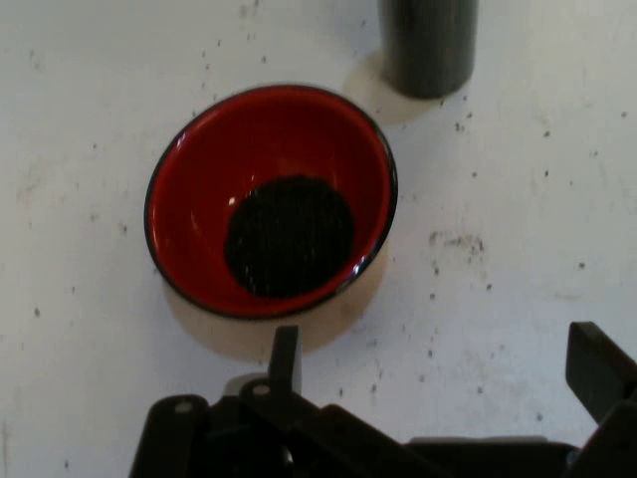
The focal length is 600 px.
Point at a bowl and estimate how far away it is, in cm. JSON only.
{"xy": [272, 199], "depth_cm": 42.3}
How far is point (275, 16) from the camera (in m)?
0.497
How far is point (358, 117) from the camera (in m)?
0.372
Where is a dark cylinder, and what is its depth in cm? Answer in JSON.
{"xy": [427, 45], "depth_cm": 38.7}
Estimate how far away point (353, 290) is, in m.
0.389
